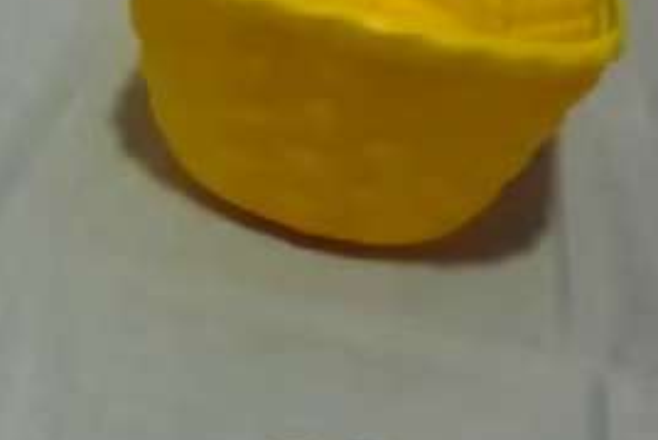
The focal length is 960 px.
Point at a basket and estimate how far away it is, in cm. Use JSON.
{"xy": [379, 43], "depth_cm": 28.3}
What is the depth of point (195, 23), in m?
0.294
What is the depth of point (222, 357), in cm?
32.0
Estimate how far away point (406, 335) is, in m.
0.345
